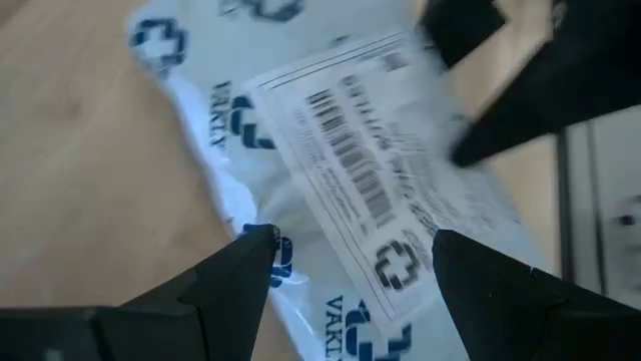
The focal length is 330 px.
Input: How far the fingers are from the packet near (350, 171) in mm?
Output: ~30mm
